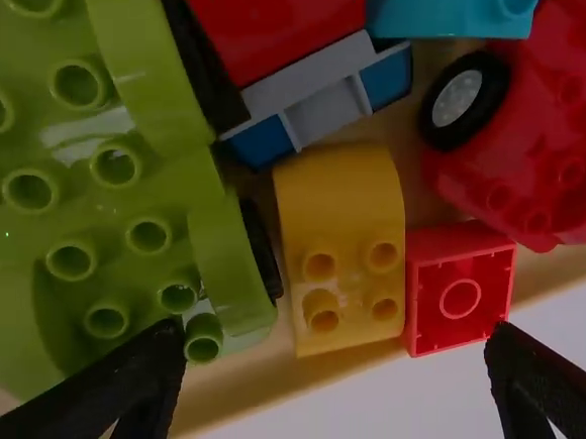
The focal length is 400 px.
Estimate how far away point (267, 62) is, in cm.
8.3
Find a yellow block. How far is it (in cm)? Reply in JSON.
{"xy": [340, 247], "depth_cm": 10.1}
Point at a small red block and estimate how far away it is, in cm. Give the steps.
Position in the image: (460, 291)
Endpoints: (458, 347), (462, 225)
Span in the image = √((462 - 458)² + (347 - 225)²) = 122 px
Physical span ≈ 3.7 cm
Depth = focal length × physical span / span in the image = 400 × 3.7 / 122 = 12.1 cm
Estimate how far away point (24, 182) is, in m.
0.078
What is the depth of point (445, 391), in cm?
15.9
